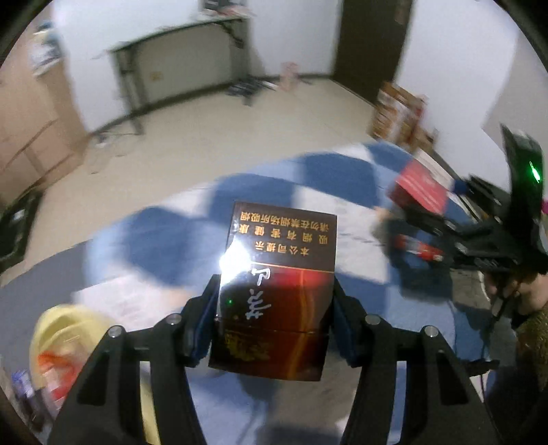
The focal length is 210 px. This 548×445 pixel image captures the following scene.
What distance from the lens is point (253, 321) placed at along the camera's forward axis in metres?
0.090

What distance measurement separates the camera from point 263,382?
178 millimetres

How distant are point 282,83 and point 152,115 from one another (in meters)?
1.110

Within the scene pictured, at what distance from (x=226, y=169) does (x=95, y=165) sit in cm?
100.1

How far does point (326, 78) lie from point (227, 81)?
1.049m

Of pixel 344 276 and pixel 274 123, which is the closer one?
pixel 344 276

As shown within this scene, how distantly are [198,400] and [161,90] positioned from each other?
192.4cm

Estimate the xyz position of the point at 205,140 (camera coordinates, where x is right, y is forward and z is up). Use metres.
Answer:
(-0.387, 1.122, 0.519)

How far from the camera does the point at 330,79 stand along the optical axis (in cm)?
175.5

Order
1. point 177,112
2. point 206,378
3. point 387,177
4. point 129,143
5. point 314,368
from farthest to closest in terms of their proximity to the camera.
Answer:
1. point 177,112
2. point 129,143
3. point 387,177
4. point 206,378
5. point 314,368

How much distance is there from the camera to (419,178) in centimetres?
19.5

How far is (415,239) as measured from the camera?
242mm

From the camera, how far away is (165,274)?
226 mm

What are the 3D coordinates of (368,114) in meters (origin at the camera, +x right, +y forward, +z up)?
(0.796, 1.395, 0.933)

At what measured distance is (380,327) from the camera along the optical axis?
0.067 metres

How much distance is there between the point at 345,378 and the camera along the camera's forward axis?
17.7 centimetres

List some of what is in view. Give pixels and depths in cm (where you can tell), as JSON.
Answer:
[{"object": "blue-and-white rug", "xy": [164, 239], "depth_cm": 24.6}, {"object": "yellow bowl", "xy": [65, 328]}]

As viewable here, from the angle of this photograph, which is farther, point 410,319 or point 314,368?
point 410,319
